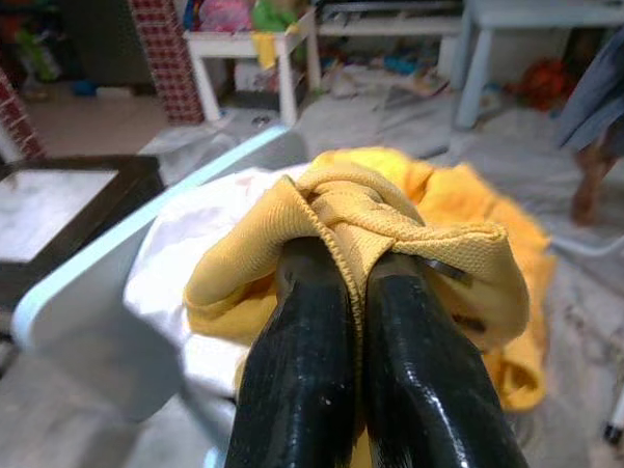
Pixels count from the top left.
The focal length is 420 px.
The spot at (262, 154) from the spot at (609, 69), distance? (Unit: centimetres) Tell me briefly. roughly 88.6 cm
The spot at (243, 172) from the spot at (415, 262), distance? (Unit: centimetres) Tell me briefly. roughly 41.0 cm
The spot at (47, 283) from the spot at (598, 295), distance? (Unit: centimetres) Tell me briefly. roughly 121.6 cm
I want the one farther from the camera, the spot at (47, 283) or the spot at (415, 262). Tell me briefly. I think the spot at (47, 283).
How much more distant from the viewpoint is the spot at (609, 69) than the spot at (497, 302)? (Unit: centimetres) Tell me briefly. The spot at (609, 69) is 83.9 cm farther back.
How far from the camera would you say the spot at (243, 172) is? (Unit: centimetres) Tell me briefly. About 47.1 cm from the camera.
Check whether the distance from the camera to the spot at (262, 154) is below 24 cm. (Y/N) N
